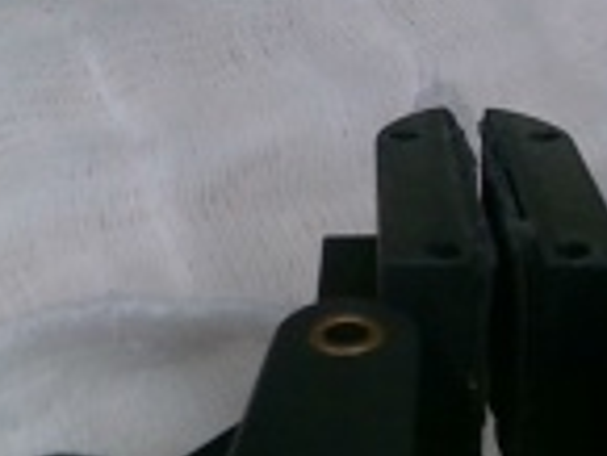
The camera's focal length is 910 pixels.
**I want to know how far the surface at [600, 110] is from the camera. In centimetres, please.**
About 15.2 cm.

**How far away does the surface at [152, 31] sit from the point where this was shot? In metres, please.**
About 0.161 m.

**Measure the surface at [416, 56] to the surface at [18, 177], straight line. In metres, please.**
About 0.069 m.

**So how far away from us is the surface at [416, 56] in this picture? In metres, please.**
About 0.158 m.

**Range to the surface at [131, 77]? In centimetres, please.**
About 15.8 cm.

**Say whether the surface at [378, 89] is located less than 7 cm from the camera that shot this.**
No.

